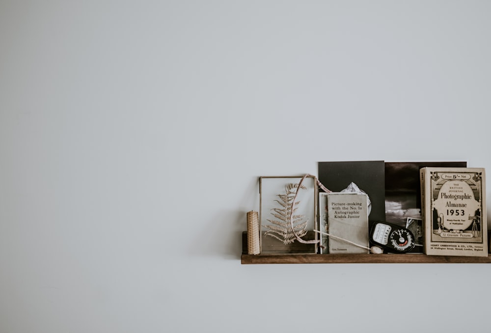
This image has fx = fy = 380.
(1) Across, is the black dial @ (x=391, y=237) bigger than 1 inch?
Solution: yep
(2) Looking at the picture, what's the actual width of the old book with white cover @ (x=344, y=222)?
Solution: 4.0 inches
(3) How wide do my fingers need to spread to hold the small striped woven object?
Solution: 1.0 inches
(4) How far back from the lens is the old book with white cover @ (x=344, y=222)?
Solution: 32.4 inches
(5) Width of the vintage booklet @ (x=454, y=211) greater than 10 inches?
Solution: nope
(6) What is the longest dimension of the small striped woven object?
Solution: 3.6 inches
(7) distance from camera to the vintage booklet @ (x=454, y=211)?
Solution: 31.7 inches
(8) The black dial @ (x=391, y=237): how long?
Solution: 3.9 inches
